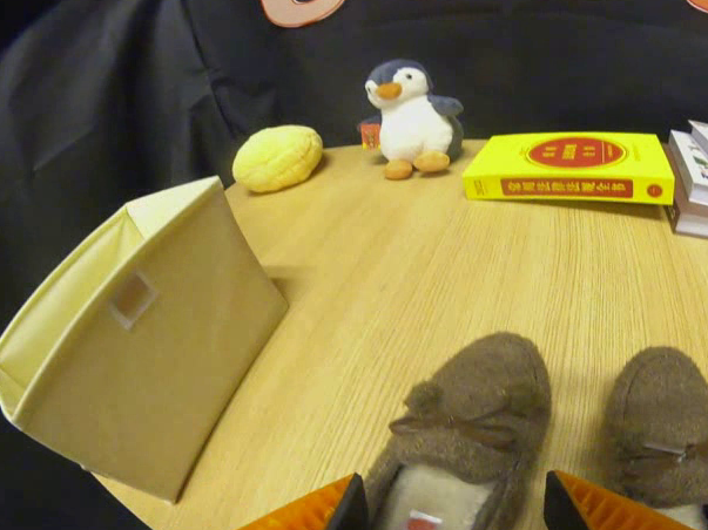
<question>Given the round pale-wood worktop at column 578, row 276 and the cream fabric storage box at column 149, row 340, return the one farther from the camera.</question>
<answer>the round pale-wood worktop</answer>
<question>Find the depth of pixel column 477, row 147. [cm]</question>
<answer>60.5 cm</answer>
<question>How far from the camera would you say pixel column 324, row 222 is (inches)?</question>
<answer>22.1 in</answer>
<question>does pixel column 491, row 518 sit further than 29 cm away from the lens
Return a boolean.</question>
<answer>false</answer>
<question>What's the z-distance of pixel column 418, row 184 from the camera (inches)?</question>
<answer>22.0 in</answer>
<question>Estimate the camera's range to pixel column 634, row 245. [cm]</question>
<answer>31.9 cm</answer>
